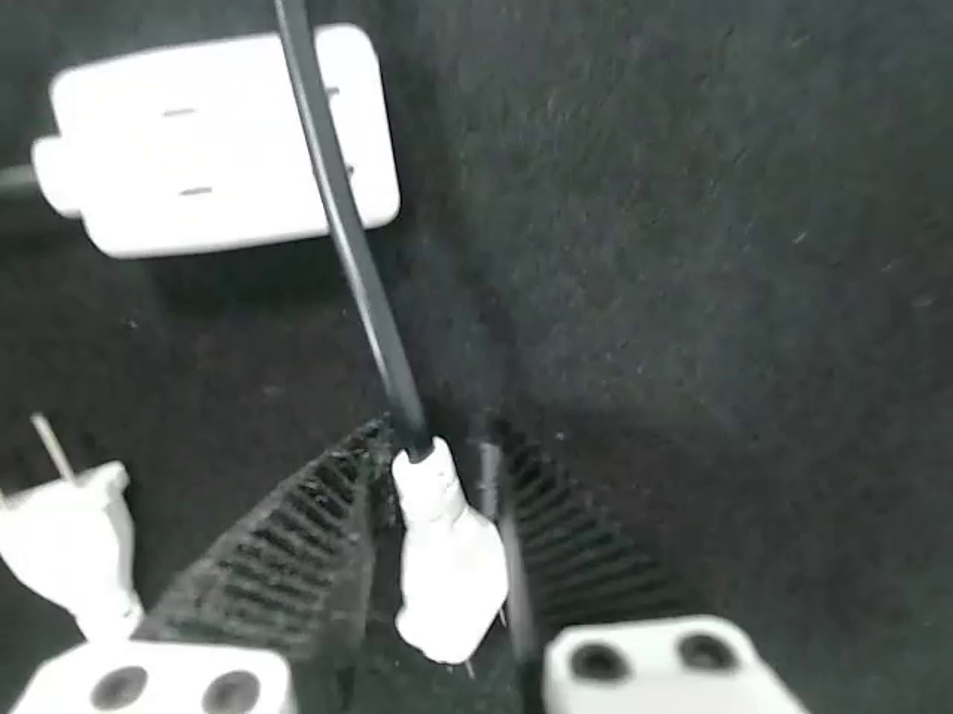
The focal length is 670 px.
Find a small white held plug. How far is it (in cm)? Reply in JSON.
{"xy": [442, 573], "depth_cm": 11.6}
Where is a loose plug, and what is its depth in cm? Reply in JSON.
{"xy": [67, 543], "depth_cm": 13.0}
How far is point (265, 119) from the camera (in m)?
0.101
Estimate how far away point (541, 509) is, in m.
0.103
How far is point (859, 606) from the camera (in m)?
0.133
